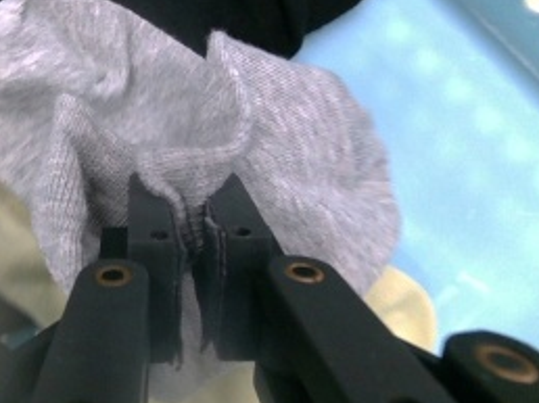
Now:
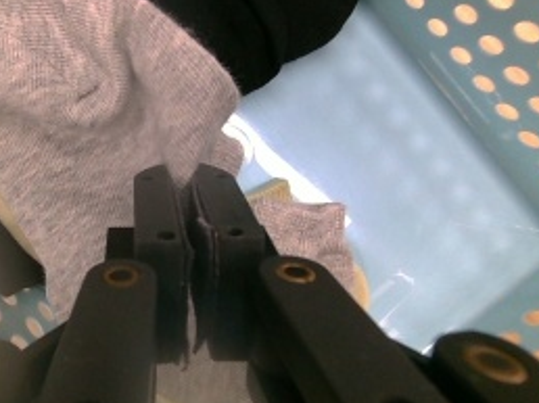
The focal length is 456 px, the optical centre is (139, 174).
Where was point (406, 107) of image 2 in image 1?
[465, 76]
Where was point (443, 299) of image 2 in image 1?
[532, 314]
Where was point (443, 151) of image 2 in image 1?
[519, 128]
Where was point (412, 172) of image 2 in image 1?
[479, 157]
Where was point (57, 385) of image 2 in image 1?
on the gripper
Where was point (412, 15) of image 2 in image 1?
out of view
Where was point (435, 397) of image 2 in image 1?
on the gripper
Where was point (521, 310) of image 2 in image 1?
out of view
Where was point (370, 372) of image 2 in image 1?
on the gripper
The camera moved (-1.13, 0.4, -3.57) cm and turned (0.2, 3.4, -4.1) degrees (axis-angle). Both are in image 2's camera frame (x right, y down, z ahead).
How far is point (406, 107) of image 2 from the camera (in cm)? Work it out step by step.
Same point in image 1: (465, 76)
Lens distortion: small
Corrected for the turn = (465, 76) rotated by (-0.2, -3.4, 4.1) degrees = (431, 103)
Parallax in x = 431 − 406 = 25 px
Pixels from centre = 431 − 139 = 292 px
Depth = (focal length × move right − pixels from centre × move ahead) ÷ parallax = (456 × (-1.13) − 292 × (-3.57)) ÷ 25 = (-515.28 − (-1042.44)) ÷ 25 = 527.16 ÷ 25 = 21.1 cm
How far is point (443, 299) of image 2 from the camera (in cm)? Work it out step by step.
Same point in image 1: (532, 314)
Lens distortion: small
Corrected for the turn = (532, 314) rotated by (-0.2, -3.4, 4.1) degrees = (477, 335)
Parallax in y = 335 − 299 = 36 px
Pixels from centre = 335 − 174 = 161 px
Depth = (focal length × move down − pixels from centre × move ahead) ÷ parallax = (456 × 0.4 − 161 × (-3.57)) ÷ 36 = (182.4 − (-574.77)) ÷ 36 = 757.17 ÷ 36 = 21.0 cm
